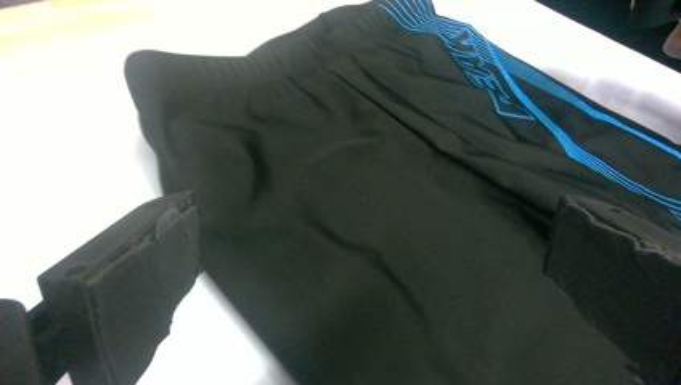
Query: Determine whether the surface at x=376, y=71 is positioned farther from the camera than the surface at x=73, y=207.
[a] Yes
[b] No
Result: [a]
Query: At what distance from the camera does the surface at x=617, y=303 appear?
[a] 69 millimetres
[b] 7 millimetres
[c] 32 millimetres
[d] 15 millimetres
Result: [a]
Query: How far would I have to move to get from the surface at x=471, y=140 to the surface at x=617, y=303 in a straight line?
[a] 187 millimetres
[b] 119 millimetres
Result: [a]
Query: Which object lies further away from the lens, the surface at x=79, y=307 or the surface at x=471, y=140?
[a] the surface at x=79, y=307
[b] the surface at x=471, y=140
Result: [b]
Query: Tell me how far into the scene the surface at x=620, y=138 sits, measured from the camera.
[a] 496 millimetres
[b] 295 millimetres
Result: [b]
Query: Checking: how far is the surface at x=436, y=268 from my camera right now?
[a] 451 millimetres
[b] 114 millimetres
[c] 180 millimetres
[d] 285 millimetres
Result: [c]
Query: Length of the straight line joining the surface at x=620, y=138 and the surface at x=73, y=207?
[a] 106 millimetres
[b] 205 millimetres
[c] 763 millimetres
[d] 395 millimetres
Result: [d]
